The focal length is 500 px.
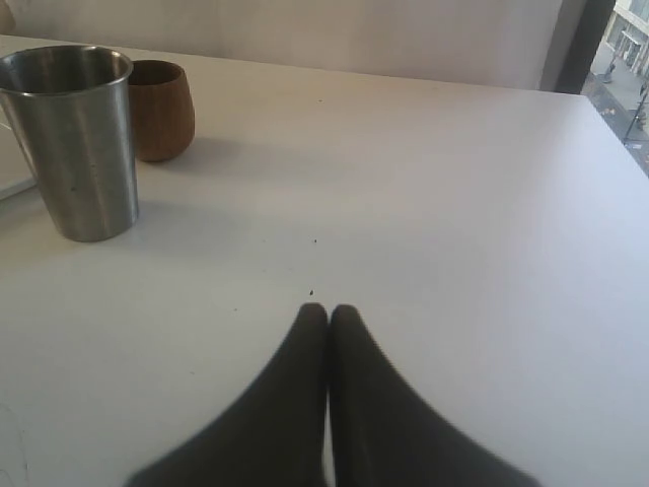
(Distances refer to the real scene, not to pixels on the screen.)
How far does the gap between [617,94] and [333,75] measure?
2.258 metres

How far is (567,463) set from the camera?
0.825 feet

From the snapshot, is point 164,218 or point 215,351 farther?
point 164,218

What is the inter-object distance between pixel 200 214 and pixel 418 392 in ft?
0.718

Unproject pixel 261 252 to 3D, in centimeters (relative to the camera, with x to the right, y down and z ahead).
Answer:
(-4.6, 2.1, 36.7)

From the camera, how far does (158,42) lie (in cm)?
71.3

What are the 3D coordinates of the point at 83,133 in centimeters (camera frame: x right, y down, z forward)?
(-14.7, -5.5, 30.9)

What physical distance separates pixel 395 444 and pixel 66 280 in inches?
12.61

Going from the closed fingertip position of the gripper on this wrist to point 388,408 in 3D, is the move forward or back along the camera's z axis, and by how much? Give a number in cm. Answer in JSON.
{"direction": "back", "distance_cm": 4.6}

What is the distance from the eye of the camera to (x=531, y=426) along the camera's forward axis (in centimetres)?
26.6

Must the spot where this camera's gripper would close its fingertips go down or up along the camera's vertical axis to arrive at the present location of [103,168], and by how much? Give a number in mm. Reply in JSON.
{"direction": "up", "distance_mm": 69}

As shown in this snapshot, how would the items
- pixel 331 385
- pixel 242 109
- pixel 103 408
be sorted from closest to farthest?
pixel 331 385, pixel 103 408, pixel 242 109

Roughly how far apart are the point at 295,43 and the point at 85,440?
0.573m

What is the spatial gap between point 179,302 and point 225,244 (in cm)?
6.5

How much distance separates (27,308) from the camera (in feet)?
1.011

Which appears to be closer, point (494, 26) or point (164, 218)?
point (164, 218)

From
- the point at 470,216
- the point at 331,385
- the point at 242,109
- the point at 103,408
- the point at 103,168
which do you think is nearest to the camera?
the point at 331,385

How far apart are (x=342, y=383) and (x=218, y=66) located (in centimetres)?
65.6

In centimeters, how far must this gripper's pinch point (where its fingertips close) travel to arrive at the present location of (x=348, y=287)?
22.3

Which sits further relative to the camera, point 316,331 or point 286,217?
point 286,217

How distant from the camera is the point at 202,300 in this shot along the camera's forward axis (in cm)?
32.4

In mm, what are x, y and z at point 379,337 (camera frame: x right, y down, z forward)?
(35, 70, 308)

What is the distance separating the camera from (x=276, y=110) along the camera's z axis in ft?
1.895

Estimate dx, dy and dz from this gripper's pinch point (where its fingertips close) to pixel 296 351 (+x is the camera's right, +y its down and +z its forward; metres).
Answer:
(-0.006, -0.010, -0.028)

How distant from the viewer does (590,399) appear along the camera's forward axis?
0.284 meters

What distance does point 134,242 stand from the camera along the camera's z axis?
36.6 cm

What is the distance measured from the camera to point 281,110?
57.8cm
